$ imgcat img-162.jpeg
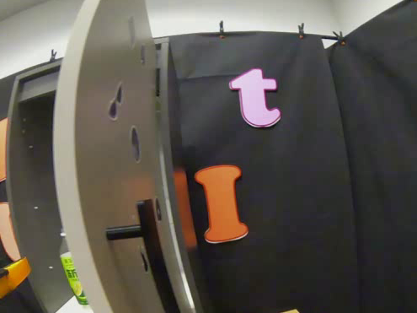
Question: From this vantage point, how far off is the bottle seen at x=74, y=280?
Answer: Roughly 5.9 in from the viewpoint.

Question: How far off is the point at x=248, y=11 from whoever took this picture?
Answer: The point at x=248, y=11 sits about 19.8 in away.

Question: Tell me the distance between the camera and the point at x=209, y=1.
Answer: It's about 19.2 in away.

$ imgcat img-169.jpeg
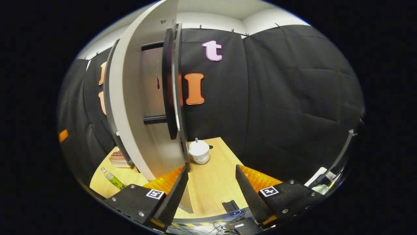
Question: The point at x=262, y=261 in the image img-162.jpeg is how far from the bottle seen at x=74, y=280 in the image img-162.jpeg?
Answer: Looks like 8.4 in.

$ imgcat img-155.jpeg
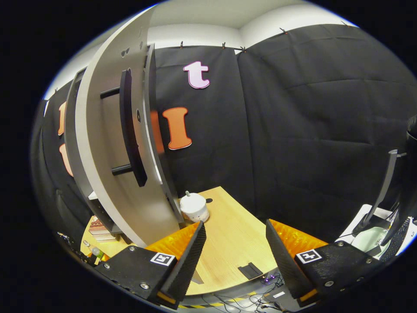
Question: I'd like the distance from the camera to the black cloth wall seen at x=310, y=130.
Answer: The black cloth wall seen at x=310, y=130 sits about 7.4 in away.

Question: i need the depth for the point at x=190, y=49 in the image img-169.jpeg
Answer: Around 20.2 in.

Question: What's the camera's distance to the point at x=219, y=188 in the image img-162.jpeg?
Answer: It's about 11.7 in away.

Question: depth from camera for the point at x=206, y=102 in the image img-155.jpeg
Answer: Depth: 11.3 in.

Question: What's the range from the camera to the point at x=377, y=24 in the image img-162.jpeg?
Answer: Roughly 10.3 in from the viewpoint.

